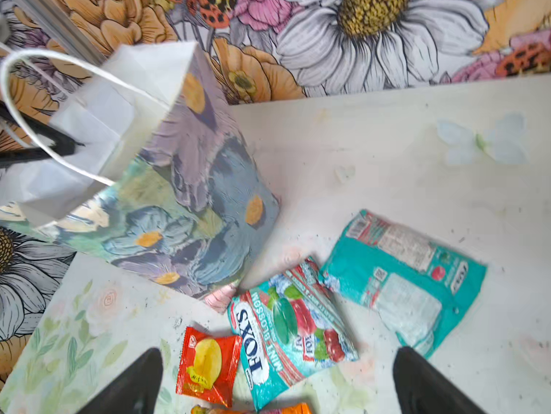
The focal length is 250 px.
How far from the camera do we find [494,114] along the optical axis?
357 mm

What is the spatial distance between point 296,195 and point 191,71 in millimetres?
258

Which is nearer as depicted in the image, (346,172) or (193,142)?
(193,142)

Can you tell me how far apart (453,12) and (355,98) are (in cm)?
16.6

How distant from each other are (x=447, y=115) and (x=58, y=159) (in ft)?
1.68

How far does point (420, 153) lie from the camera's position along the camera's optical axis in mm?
372

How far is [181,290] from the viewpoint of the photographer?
0.958ft

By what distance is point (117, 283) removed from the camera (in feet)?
1.58

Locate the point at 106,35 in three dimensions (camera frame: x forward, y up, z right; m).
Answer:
(0.545, 0.341, -0.362)

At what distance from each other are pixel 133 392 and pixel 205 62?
0.738 feet

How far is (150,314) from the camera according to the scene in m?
0.42

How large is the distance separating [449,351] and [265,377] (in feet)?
0.69

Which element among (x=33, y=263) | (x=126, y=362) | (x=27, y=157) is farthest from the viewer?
(x=33, y=263)

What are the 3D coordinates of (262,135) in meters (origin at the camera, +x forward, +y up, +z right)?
(0.516, 0.138, -0.026)

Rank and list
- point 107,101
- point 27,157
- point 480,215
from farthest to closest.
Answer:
point 480,215 → point 107,101 → point 27,157

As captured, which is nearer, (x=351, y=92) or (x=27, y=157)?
(x=27, y=157)

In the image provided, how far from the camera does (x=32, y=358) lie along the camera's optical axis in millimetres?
476

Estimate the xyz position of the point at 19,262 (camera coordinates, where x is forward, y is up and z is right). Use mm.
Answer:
(505, -107, -526)

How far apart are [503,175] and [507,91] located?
0.14m

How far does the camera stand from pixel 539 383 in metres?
0.22

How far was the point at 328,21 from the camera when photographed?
1.310 feet

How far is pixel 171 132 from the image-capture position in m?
0.19

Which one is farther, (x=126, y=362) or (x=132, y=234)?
(x=126, y=362)
